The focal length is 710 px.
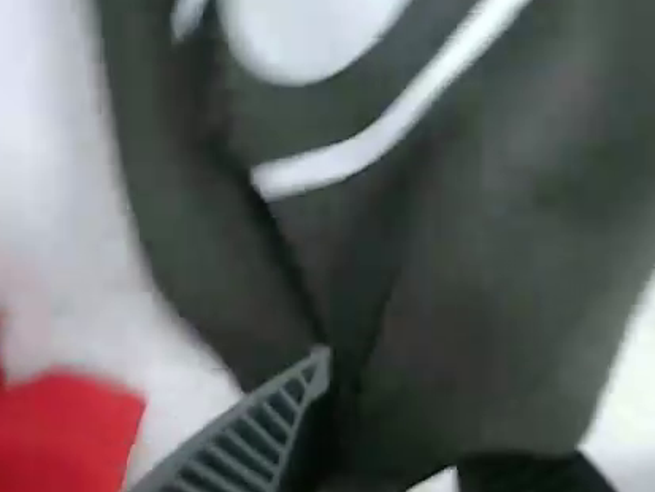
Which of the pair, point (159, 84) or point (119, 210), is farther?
point (119, 210)

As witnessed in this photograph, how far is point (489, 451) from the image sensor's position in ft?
0.351

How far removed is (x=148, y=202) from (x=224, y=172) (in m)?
0.021

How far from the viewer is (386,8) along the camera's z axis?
170 millimetres

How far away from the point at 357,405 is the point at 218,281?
0.225 feet

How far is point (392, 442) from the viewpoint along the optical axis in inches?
4.59

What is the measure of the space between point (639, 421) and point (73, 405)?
173 mm

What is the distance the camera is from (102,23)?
0.185m

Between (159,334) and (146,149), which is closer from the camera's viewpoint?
(146,149)

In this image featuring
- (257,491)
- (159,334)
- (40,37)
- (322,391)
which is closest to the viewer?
(257,491)

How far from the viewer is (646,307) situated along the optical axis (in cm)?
20.5

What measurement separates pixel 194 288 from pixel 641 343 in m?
0.132

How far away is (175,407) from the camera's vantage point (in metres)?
0.235

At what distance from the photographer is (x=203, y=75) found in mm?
179

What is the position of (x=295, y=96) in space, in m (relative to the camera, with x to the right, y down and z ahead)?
(-0.008, -0.037, 0.175)

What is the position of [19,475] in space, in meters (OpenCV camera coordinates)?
(-0.088, 0.066, 0.214)

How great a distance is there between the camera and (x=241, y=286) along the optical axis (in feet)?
0.592
